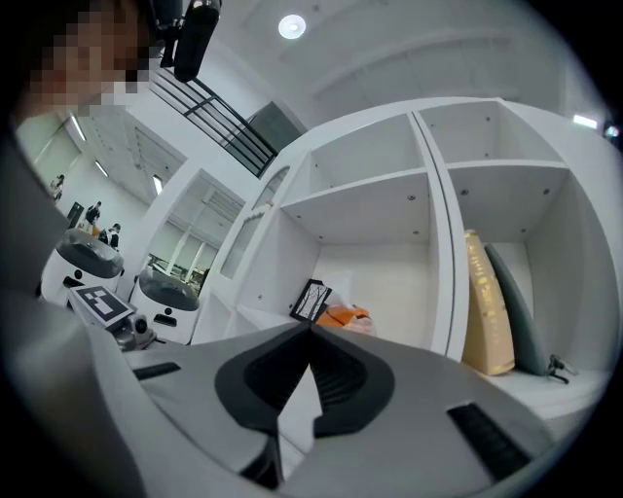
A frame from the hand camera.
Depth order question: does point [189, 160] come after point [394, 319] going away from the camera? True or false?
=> True
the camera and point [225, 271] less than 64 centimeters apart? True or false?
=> True
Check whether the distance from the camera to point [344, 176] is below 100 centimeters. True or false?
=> True
